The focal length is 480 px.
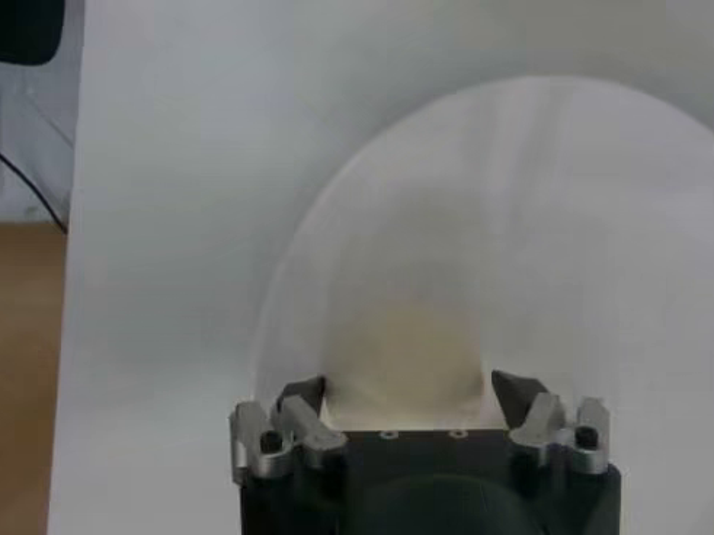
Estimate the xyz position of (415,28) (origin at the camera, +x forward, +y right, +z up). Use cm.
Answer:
(25.1, 3.1, 12.5)

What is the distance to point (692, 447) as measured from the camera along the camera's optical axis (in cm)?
25.9

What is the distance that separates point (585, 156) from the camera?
0.801 feet

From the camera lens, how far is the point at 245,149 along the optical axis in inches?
9.50

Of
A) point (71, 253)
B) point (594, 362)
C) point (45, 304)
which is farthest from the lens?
point (45, 304)

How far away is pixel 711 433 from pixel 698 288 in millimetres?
85

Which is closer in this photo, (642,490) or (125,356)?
(125,356)

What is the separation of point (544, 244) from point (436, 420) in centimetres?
11.0

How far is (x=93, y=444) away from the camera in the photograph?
23.4 cm

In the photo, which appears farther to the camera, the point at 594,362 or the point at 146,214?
the point at 594,362

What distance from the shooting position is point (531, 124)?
235 mm

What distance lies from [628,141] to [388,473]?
0.209m

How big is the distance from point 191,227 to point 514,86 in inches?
6.67

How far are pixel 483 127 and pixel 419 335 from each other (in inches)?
4.26

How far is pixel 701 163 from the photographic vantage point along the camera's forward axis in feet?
0.791

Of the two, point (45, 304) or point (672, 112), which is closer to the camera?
point (672, 112)

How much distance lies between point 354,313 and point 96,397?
0.421ft

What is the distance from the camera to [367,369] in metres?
0.240

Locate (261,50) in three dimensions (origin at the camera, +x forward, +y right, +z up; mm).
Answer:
(242, -47, 108)

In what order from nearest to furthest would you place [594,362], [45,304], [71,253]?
[71,253] → [594,362] → [45,304]

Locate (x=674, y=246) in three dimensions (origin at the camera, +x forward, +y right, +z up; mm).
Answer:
(257, 179, 12)

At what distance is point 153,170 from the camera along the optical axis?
0.237 m

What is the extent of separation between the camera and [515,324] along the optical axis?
0.253 m
